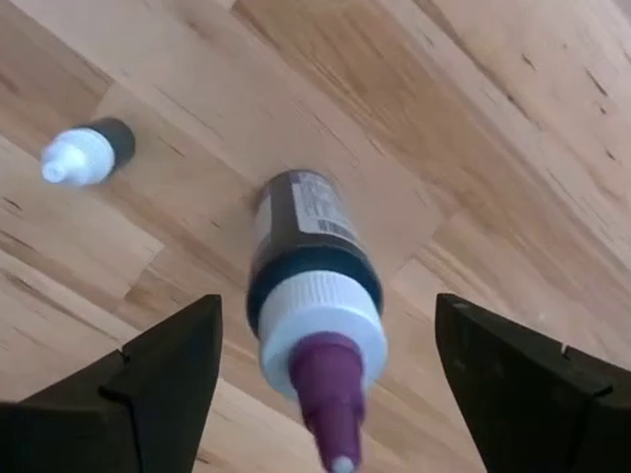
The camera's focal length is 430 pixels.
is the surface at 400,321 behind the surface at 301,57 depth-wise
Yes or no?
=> Yes
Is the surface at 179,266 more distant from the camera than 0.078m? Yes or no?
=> Yes
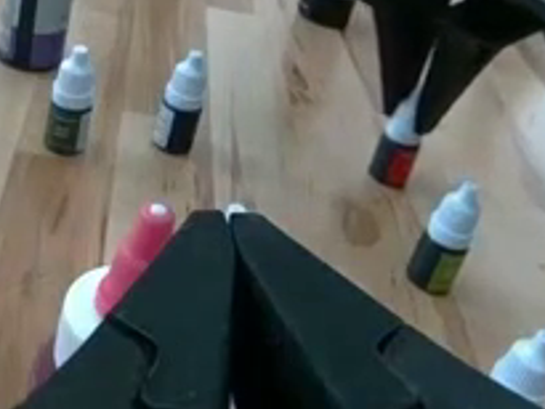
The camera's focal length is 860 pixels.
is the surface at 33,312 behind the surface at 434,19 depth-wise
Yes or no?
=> No
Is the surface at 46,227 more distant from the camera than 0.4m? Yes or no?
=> No
